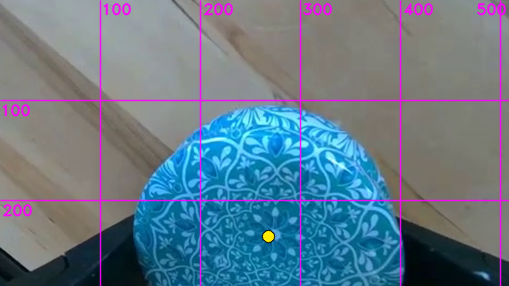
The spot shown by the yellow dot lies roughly 3.5 cm from the fingertips.
